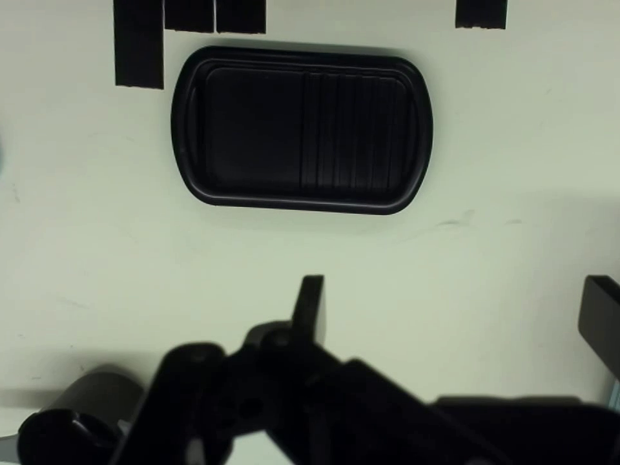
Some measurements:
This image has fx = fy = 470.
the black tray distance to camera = 49 centimeters
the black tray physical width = 15 centimeters
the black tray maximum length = 26 centimeters
